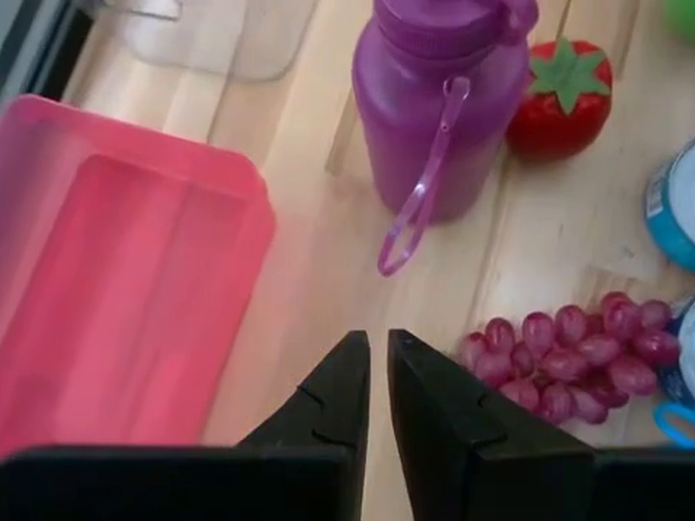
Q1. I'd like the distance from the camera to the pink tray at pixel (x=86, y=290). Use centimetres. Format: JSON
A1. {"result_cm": 34.1}

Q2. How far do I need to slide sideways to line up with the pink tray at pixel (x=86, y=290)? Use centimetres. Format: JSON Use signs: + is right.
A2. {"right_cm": -19.3}

